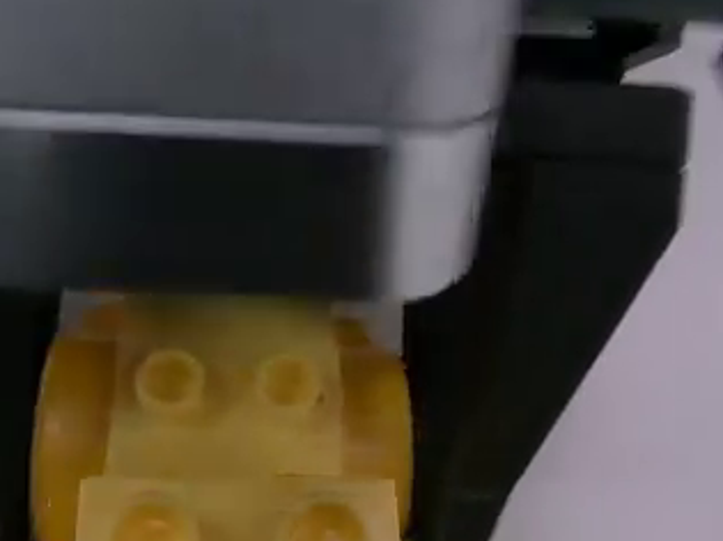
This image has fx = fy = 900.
From the camera's viewpoint, the farther of the point at 127,471 and the point at 519,420 is the point at 519,420.
In the depth comparison of the point at 205,326 and the point at 508,512, the closer one is the point at 205,326.
Measured from the camera, the point at 425,381 is 125 mm away.
As the crow flies, the point at 205,326 to the point at 127,471 is 20 mm.
The point at 652,131 and the point at 519,420 are 40 mm apart.
Along the camera's viewing axis, the point at 652,131 is 105 mm out.
The scene depth at the point at 42,340 is 116 mm.
